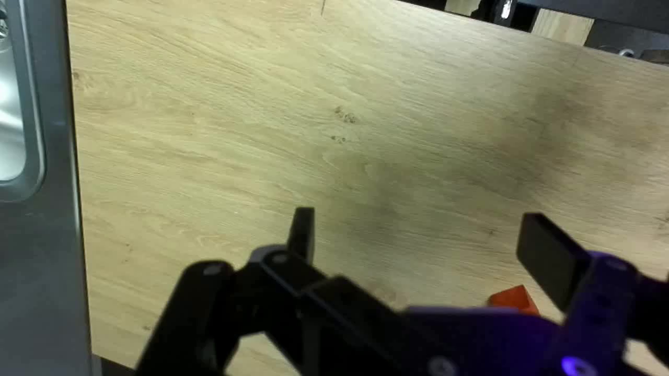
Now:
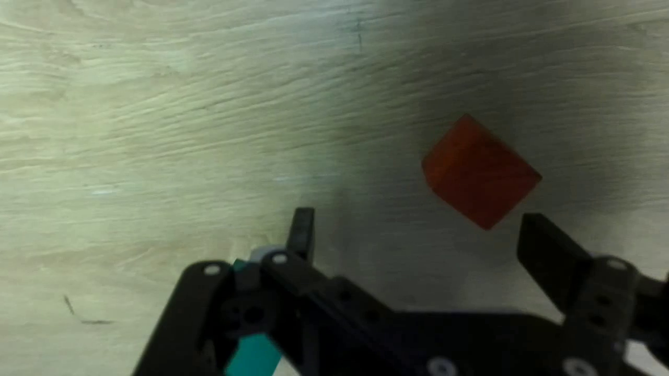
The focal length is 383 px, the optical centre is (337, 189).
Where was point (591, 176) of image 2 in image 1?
hidden
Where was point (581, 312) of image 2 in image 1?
on the gripper
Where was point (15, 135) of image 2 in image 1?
hidden
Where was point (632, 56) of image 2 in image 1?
hidden
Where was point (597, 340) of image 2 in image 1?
on the gripper
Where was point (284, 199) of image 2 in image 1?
[414, 294]
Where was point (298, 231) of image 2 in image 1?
on the gripper
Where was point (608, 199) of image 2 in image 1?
hidden
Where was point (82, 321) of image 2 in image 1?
hidden
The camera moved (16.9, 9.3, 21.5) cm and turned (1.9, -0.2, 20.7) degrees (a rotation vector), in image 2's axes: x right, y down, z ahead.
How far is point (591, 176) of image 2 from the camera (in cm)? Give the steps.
Same point in image 1: hidden, so can't triangulate
Depth ≈ 22.0 cm
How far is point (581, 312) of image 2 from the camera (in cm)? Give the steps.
Same point in image 1: it moves with the camera, so can't triangulate
Depth ≈ 8.8 cm
